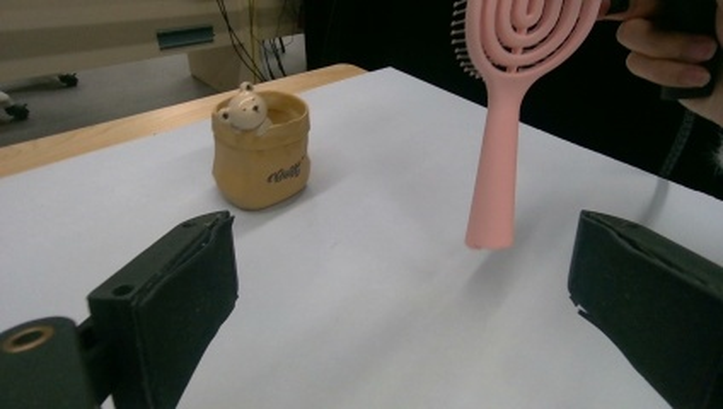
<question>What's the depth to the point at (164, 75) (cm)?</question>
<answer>195.9 centimetres</answer>
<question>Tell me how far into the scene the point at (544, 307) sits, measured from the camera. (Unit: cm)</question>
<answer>27.1 centimetres</answer>
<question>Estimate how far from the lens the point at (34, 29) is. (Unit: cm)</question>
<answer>108.9 centimetres</answer>
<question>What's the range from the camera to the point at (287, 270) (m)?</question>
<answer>0.273 metres</answer>
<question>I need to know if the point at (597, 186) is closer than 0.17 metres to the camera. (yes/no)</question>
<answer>no</answer>
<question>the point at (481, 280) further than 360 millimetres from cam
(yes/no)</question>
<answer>no</answer>
